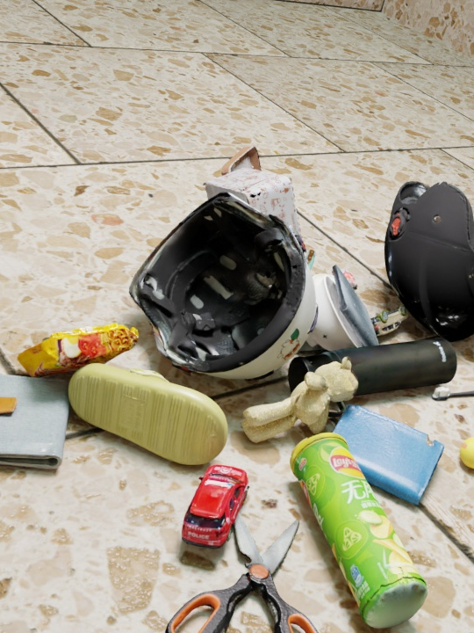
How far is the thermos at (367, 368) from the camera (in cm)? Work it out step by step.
Opposite edges: (287, 381), (457, 358)
True size across the line of sight ~ 23.6 cm
Apparent size = sqrt((457 - 287)**2 + (381 - 358)**2) = 172 px
Focal length ~ 810 px
Depth = focal length * true size / apparent size = 810 * 23.6 / 172 = 111.1 cm
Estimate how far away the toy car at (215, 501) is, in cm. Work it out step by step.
Opposite edges: (232, 466), (198, 546)
True size across the line of sight ~ 9.0 cm
Apparent size = sqrt((232 - 198)**2 + (546 - 466)**2) = 87 px
Depth = focal length * true size / apparent size = 810 * 9.0 / 87 = 83.8 cm
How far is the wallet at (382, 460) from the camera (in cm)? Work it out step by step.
Opposite edges: (334, 428), (433, 473)
True size across the line of sight ~ 13.4 cm
Apparent size = sqrt((433 - 334)**2 + (473 - 428)**2) = 109 px
Depth = focal length * true size / apparent size = 810 * 13.4 / 109 = 99.6 cm
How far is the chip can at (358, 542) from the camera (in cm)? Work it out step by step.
Opposite edges: (312, 436), (405, 621)
True size across the line of sight ~ 21.9 cm
Apparent size = sqrt((405 - 312)**2 + (621 - 436)**2) = 207 px
Depth = focal length * true size / apparent size = 810 * 21.9 / 207 = 85.7 cm
